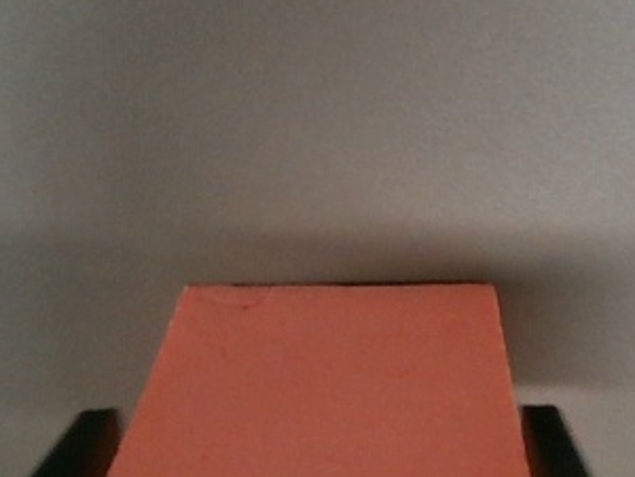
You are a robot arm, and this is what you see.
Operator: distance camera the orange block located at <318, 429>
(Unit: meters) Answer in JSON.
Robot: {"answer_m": 0.137}
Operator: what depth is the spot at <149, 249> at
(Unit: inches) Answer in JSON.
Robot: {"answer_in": 6.7}
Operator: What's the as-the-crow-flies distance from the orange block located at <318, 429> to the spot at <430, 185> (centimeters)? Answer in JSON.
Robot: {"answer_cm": 4.9}
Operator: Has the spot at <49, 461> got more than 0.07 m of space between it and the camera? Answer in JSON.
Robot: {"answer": true}
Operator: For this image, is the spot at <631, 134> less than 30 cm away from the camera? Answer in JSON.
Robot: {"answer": true}
